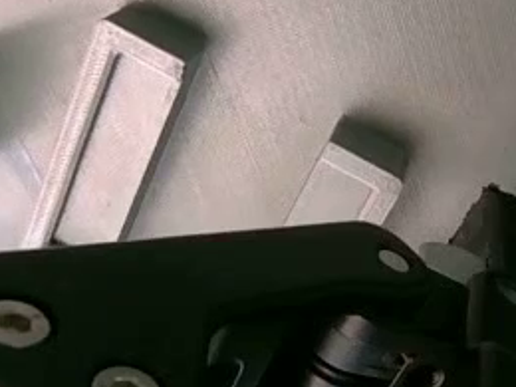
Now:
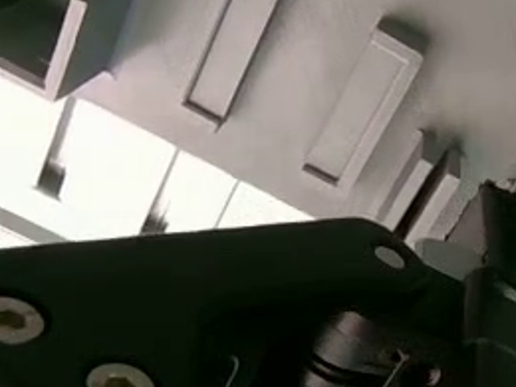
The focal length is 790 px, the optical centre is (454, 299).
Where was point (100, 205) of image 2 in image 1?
out of view
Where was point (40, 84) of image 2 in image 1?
out of view
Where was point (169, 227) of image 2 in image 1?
hidden
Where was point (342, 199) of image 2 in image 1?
hidden
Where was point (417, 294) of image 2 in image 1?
on the gripper
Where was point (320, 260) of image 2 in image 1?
on the gripper
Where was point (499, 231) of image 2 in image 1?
on the gripper
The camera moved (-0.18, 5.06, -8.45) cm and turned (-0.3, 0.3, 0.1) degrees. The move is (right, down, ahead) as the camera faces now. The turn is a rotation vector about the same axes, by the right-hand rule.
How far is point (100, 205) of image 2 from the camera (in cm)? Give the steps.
Match in image 1: out of view, so can't triangulate
Depth ≈ 29.3 cm
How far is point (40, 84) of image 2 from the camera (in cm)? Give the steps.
Match in image 1: out of view, so can't triangulate
Depth ≈ 22.5 cm
